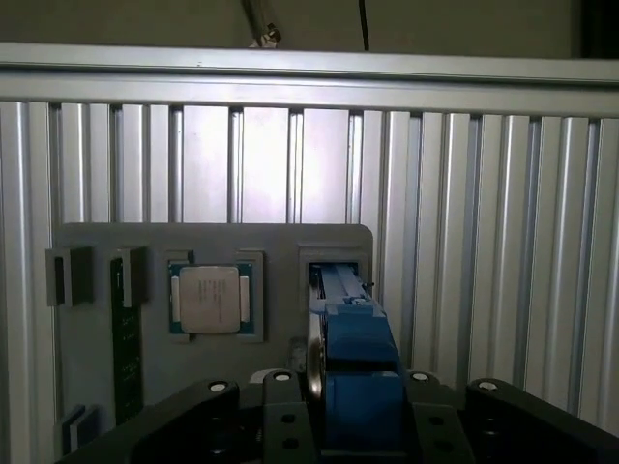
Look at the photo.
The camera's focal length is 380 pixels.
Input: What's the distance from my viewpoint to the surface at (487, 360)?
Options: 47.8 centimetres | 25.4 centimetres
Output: 25.4 centimetres
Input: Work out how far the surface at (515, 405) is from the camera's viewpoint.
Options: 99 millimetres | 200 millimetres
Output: 99 millimetres
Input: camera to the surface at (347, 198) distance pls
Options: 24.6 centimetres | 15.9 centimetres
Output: 24.6 centimetres
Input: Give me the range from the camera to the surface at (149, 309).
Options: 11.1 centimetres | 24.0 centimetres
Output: 24.0 centimetres
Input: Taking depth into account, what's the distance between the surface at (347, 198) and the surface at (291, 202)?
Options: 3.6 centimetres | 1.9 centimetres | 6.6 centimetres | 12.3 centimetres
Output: 3.6 centimetres
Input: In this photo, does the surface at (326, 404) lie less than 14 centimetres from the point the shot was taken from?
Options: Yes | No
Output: Yes
